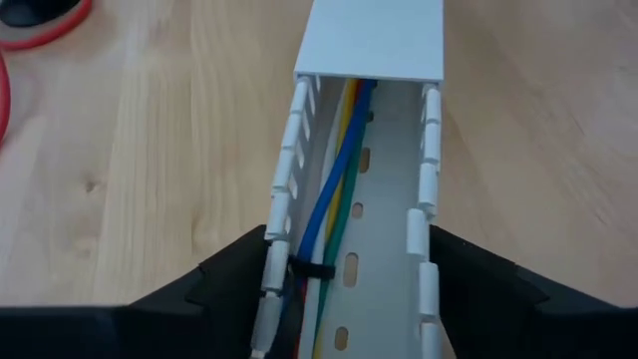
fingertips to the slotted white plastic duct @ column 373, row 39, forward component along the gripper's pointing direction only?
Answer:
Roughly 2.8 cm.
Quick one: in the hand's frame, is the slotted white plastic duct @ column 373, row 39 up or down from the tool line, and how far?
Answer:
Up 6.4 cm.
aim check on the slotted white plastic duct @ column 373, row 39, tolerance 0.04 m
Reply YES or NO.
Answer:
NO.
